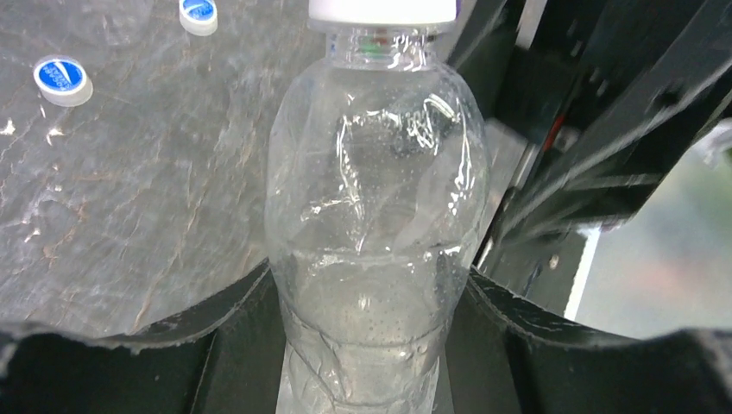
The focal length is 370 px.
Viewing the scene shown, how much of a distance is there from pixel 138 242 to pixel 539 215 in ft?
0.84

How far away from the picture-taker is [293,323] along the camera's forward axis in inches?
4.44

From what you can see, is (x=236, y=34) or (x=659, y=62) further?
(x=236, y=34)

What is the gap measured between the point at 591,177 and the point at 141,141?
29.7 cm

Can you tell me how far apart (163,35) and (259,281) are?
302 mm

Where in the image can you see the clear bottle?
(370, 172)

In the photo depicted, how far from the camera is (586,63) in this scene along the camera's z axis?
0.18 metres

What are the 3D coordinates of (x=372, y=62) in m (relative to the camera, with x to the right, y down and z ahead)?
(0.000, -0.036, 0.093)

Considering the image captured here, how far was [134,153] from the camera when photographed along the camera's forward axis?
0.28 m

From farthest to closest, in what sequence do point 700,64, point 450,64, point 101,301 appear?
point 101,301 > point 450,64 > point 700,64

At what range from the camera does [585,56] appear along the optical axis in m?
0.18

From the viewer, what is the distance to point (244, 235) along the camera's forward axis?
0.29 metres

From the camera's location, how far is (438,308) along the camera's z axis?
0.350ft

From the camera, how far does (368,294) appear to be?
10.1cm

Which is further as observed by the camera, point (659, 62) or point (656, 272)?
point (656, 272)

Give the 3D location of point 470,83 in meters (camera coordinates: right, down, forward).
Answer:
(0.052, -0.066, 0.198)

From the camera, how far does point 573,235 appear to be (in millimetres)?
432

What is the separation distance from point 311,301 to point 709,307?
24.44 inches
